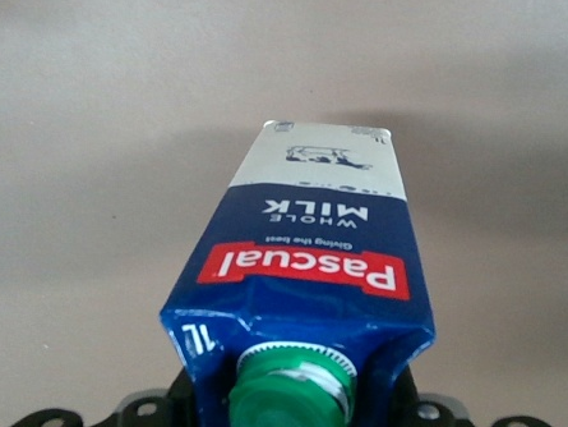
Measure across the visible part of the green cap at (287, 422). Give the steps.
True size ≈ 2.9 cm
Edges: (231, 426), (347, 419)
Size in the image = √((347 − 231)² + (426 − 419)²) = 116 px
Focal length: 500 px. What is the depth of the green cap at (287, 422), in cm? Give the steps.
Depth = focal length × true size / size in the image = 500 × 2.9 / 116 = 12.5 cm
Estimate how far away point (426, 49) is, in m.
0.401
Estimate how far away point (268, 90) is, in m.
0.410
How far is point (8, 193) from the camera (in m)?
0.435
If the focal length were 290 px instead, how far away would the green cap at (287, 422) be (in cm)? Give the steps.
Depth = focal length × true size / size in the image = 290 × 2.9 / 116 = 7.2 cm
